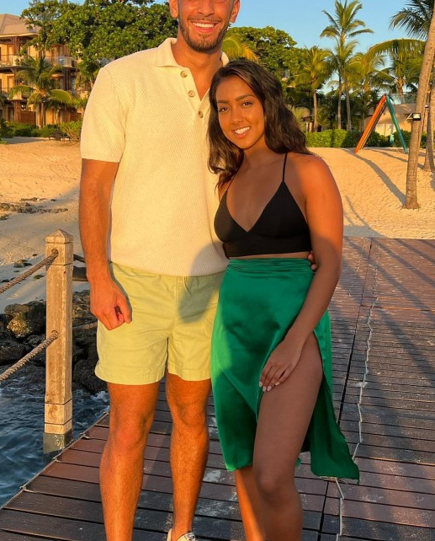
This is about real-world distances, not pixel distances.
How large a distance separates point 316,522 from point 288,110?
1.85m

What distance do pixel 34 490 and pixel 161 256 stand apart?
164cm

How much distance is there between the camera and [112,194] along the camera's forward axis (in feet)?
8.43

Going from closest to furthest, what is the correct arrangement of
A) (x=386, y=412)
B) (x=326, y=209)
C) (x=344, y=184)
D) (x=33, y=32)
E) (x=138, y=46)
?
1. (x=326, y=209)
2. (x=386, y=412)
3. (x=344, y=184)
4. (x=138, y=46)
5. (x=33, y=32)

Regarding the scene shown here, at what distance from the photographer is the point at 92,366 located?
8786mm

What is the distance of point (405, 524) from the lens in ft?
11.0

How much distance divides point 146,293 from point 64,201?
21.3 m

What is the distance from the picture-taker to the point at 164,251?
2561 millimetres

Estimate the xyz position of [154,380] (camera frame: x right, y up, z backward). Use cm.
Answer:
(-21, -37, -256)

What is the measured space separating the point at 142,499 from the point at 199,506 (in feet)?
0.91

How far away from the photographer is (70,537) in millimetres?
3097

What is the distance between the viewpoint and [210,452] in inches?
171

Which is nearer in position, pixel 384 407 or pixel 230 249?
pixel 230 249

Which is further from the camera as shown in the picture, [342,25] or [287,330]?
[342,25]

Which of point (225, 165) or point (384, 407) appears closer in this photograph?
point (225, 165)

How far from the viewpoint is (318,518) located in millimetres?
3373

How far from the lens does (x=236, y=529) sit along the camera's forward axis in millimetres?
3245

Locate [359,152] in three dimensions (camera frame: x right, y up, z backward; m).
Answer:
(6.26, 5.16, -33.96)

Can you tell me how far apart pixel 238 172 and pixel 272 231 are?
0.28 metres

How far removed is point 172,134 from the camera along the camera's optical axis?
8.30ft

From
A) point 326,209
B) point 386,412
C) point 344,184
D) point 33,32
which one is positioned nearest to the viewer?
point 326,209

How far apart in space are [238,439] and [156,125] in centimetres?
106

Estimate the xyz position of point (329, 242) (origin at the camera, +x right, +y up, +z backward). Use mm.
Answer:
(335, 84, -2292)
